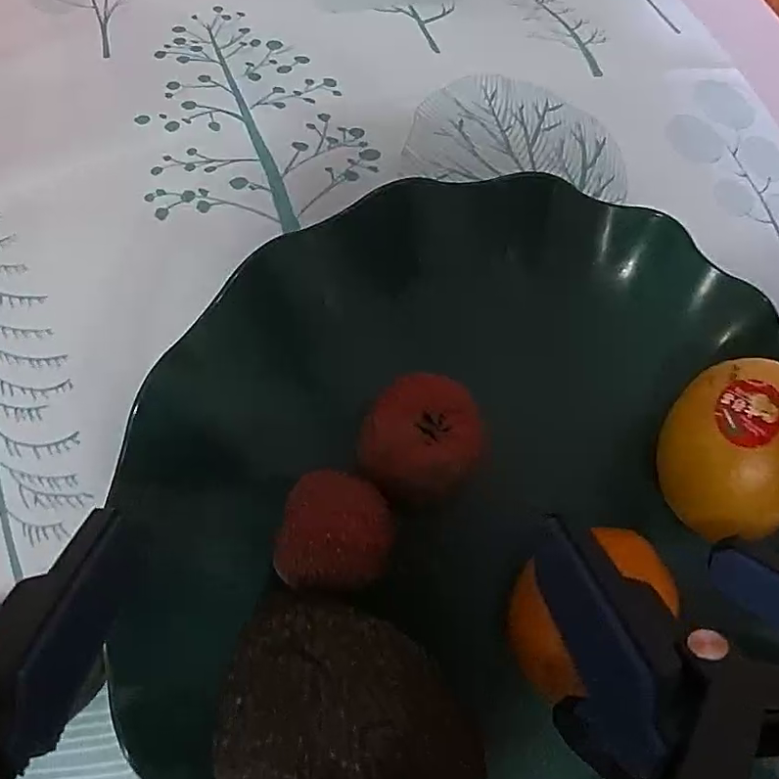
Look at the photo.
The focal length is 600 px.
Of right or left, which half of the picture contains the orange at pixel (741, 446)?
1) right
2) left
1
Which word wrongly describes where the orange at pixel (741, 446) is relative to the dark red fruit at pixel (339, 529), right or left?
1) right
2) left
2
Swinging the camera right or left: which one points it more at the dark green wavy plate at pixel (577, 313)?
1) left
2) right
2
